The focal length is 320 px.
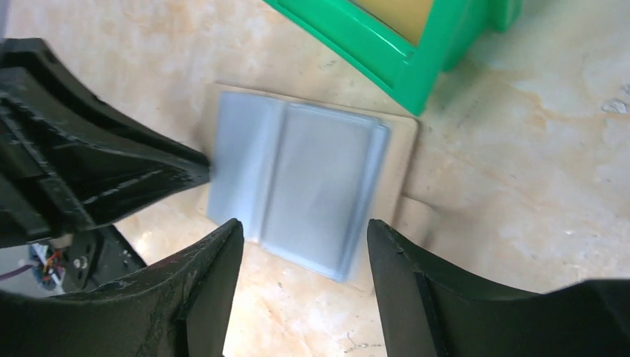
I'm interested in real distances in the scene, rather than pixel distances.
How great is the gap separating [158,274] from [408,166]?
0.437 ft

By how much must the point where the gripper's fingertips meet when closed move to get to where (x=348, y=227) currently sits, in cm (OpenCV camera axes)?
(2.3, 0.7, 4.0)

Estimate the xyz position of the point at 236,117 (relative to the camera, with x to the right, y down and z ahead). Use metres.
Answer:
(-0.058, -0.047, 0.236)

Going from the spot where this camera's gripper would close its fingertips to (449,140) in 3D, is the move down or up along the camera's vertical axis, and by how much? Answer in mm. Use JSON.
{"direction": "up", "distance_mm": 41}

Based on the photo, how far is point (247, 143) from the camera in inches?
9.08

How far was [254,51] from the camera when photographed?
22.6 cm

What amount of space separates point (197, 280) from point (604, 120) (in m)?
0.168

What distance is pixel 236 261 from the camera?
0.442ft

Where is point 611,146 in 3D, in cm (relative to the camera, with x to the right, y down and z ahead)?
(12.3, -1.4, 13.2)

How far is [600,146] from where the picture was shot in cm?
13.4

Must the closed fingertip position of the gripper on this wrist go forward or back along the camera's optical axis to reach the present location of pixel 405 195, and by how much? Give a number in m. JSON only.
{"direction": "forward", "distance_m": 0.027}

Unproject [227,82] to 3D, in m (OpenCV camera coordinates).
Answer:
(-0.065, -0.073, 0.240)

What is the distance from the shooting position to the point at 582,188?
0.449 feet

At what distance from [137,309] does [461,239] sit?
0.149 metres

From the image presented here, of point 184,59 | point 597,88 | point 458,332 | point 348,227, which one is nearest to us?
point 458,332

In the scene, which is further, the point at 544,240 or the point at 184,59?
the point at 184,59

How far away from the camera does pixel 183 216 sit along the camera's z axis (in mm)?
270

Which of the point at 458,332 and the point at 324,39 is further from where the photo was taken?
the point at 324,39

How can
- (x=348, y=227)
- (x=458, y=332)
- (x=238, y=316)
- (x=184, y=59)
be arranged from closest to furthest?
(x=458, y=332) → (x=348, y=227) → (x=238, y=316) → (x=184, y=59)

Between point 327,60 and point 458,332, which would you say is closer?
point 458,332

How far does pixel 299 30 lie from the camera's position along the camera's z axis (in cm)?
20.6

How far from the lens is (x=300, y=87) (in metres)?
0.207

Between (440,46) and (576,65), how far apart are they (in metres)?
0.074

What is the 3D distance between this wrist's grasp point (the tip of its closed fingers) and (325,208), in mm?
50

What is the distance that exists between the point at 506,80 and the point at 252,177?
0.162 metres

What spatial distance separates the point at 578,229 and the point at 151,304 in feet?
0.541

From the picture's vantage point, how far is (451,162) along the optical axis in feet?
0.536
